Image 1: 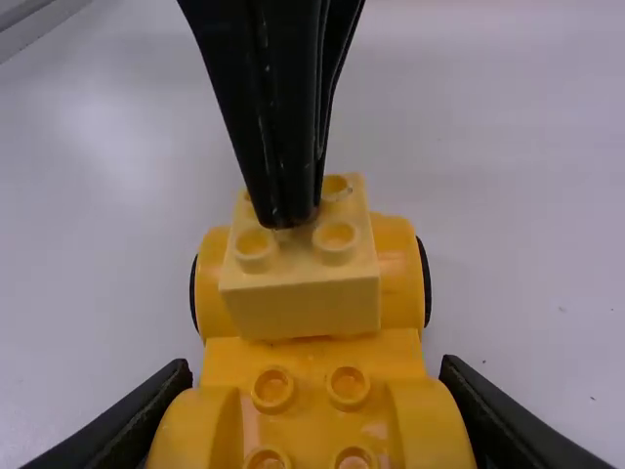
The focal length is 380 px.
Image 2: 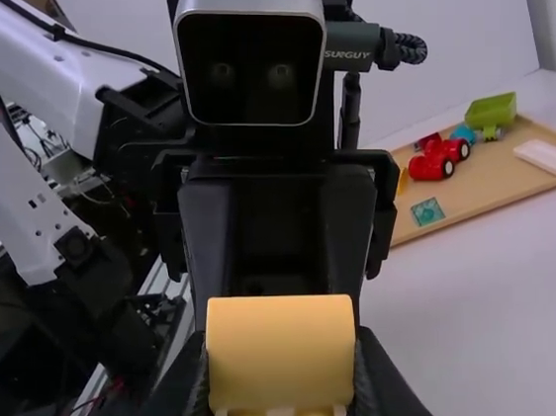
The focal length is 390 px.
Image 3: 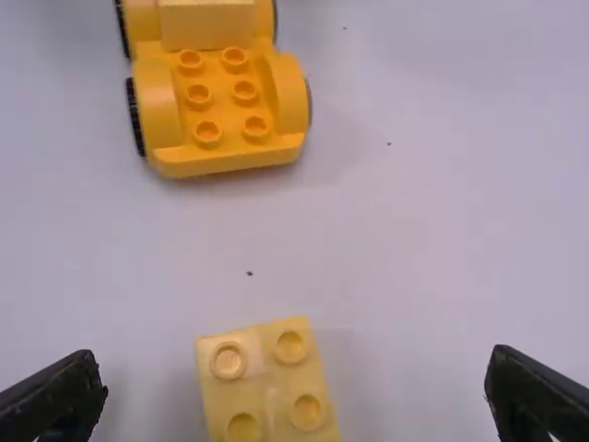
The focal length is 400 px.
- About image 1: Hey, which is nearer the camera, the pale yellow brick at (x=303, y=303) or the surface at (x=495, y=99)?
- The pale yellow brick at (x=303, y=303)
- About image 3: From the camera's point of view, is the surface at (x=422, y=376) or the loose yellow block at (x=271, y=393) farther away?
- The surface at (x=422, y=376)
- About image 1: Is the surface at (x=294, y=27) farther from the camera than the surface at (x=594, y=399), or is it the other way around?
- The surface at (x=594, y=399)
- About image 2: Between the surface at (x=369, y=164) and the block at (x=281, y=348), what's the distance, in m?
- 0.102 m
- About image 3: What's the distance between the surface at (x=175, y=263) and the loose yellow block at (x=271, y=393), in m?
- 0.055 m
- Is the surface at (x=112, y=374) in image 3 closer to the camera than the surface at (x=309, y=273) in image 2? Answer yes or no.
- Yes
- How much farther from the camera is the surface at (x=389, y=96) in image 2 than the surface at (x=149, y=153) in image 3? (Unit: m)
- 0.632 m
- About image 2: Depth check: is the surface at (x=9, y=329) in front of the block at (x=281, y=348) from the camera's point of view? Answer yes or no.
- No
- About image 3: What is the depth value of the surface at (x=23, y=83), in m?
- 0.150 m
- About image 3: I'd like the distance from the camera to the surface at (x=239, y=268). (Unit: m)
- 0.134 m
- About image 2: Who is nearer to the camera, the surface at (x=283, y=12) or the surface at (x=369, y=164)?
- The surface at (x=283, y=12)
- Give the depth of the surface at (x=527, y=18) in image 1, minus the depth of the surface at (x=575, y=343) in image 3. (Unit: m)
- 0.131 m
